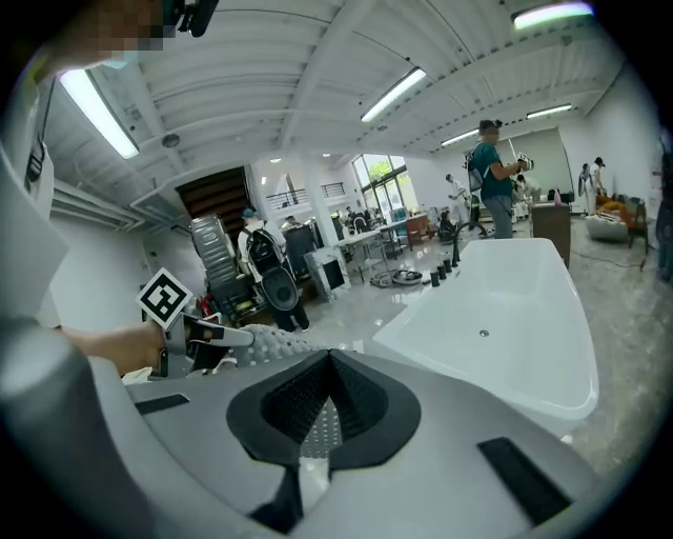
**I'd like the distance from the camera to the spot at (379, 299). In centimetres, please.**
207.6 cm

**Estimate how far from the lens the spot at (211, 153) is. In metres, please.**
1.808 m

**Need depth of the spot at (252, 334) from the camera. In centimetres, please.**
25.5 cm

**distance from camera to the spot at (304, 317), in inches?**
76.9 in

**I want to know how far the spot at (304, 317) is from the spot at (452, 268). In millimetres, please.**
1666 mm

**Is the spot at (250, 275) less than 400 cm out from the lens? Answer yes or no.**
yes

